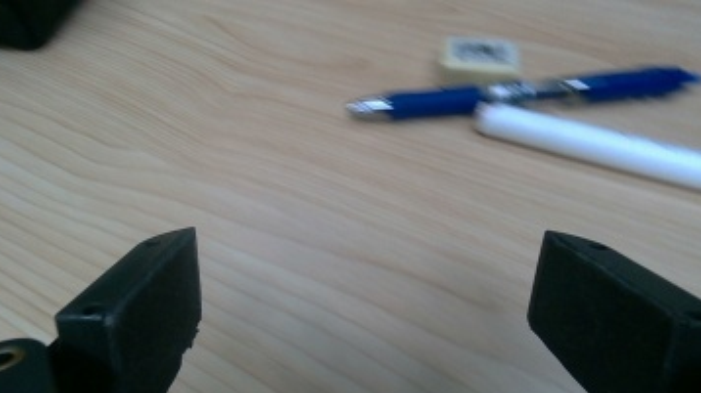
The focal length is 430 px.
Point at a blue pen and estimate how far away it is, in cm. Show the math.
Position in the image: (651, 83)
Edges: (347, 110), (700, 77)
Size in pixels = sqrt((700 - 347)^2 + (110 - 77)^2) = 355 px
Real size: about 14.9 cm
Depth = focal length * real size / size in pixels = 430 * 14.9 / 355 = 18.0 cm
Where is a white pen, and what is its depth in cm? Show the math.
Position in the image: (700, 171)
Edges: (604, 164), (612, 132)
Size in pixels = sqrt((612 - 604)^2 + (164 - 132)^2) = 33 px
Real size: about 1.2 cm
Depth = focal length * real size / size in pixels = 430 * 1.2 / 33 = 15.6 cm
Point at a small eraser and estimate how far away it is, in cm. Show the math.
Position in the image: (480, 59)
Edges: (439, 60), (519, 60)
Size in pixels = 519 - 439 = 80 px
Real size: about 3.5 cm
Depth = focal length * real size / size in pixels = 430 * 3.5 / 80 = 18.8 cm
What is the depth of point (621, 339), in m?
0.072
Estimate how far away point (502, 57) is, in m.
0.183
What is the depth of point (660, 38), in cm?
20.5
